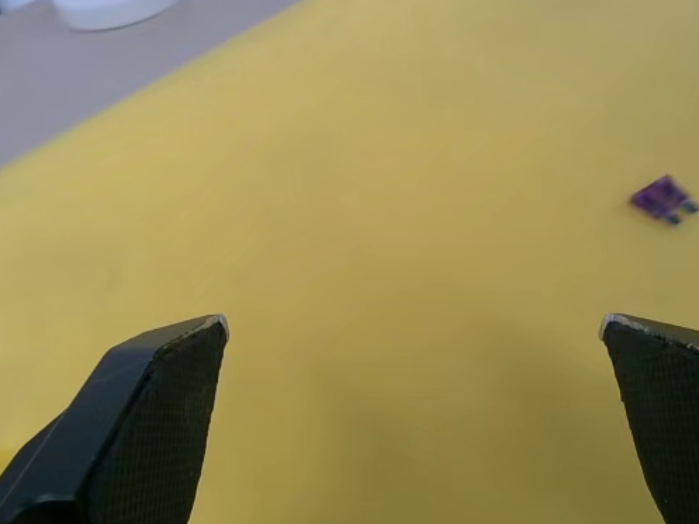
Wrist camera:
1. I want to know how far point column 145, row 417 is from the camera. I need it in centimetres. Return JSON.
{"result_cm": 6.7}
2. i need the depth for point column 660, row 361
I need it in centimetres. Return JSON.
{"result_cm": 8.2}
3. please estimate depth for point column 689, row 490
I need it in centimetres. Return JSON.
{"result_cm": 7.3}
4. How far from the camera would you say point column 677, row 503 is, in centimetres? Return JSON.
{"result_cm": 7.6}
